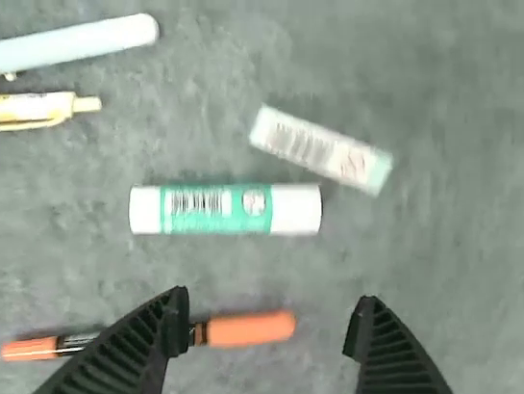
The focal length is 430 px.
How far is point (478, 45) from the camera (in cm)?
18.8
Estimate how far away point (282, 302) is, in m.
0.216
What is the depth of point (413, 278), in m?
0.215
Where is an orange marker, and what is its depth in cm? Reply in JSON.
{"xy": [216, 330], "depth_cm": 20.5}
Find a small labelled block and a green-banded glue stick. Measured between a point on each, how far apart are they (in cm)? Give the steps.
Small labelled block: pixel (321, 148), depth ≈ 18.2 cm
Green-banded glue stick: pixel (226, 211), depth ≈ 18.3 cm
Gap in the image plane ≈ 4.8 cm
Depth gap = 18.3 - 18.2 = 0.1 cm
Distance = √(gap in the image plane² + depth gap²) = √(4.8² + 0.1²) = 4.8 cm
